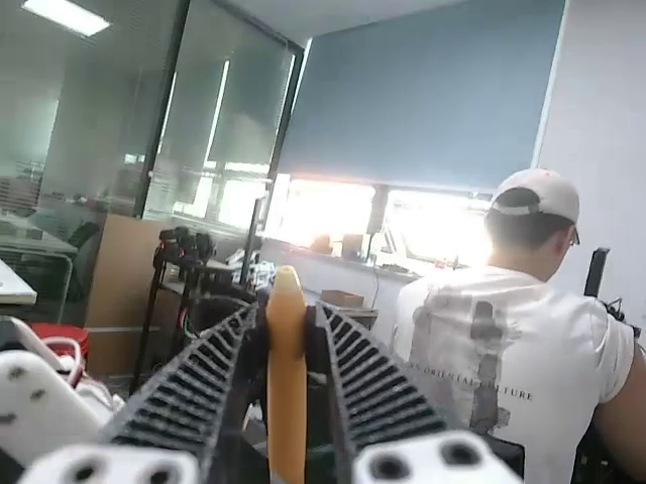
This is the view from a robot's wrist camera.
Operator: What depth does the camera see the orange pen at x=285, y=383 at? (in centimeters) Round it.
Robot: It's 13 cm away.
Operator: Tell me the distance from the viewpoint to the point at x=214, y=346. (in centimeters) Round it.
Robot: 11 cm or so.
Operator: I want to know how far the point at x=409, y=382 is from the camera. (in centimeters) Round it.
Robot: It's roughly 9 cm from the lens.
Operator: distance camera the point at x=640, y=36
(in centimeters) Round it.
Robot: It's about 162 cm away.
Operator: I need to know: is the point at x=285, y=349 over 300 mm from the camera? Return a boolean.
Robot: False
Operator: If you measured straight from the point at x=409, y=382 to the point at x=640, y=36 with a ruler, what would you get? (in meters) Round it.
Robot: Close to 2.04 m.
